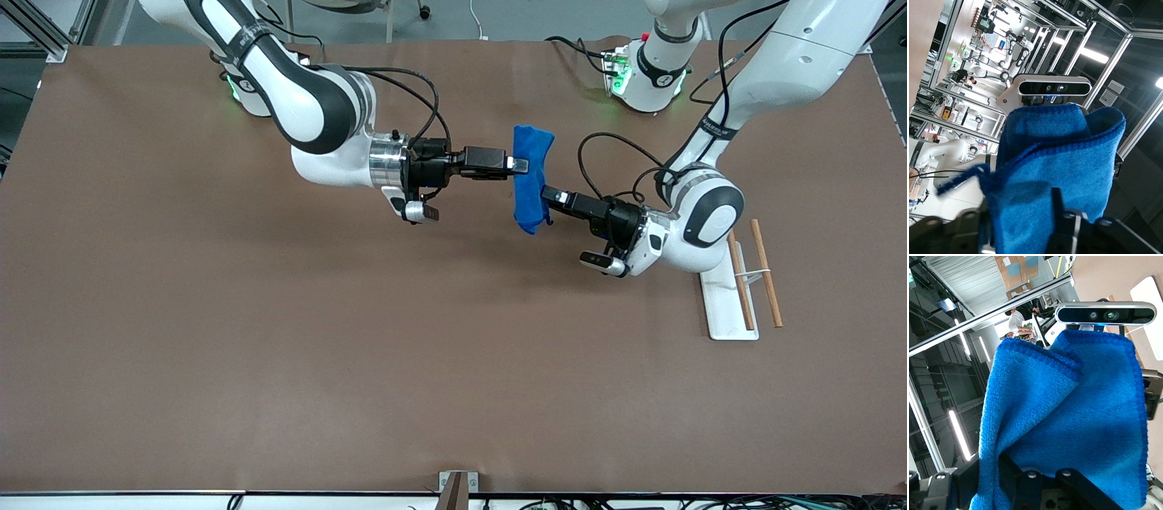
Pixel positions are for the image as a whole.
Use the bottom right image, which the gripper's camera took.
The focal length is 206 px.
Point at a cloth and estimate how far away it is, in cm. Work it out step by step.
Location: (1083, 414)
Opposite edges: (981, 420), (1146, 420)
Span in pixels = 1146 - 981 = 165 px
Actual span ≈ 12.0 cm
Depth = focal length * actual span / span in pixels = 206 * 12.0 / 165 = 15.0 cm
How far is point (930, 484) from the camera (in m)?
0.10
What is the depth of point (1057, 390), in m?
0.14
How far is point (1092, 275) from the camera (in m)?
0.90
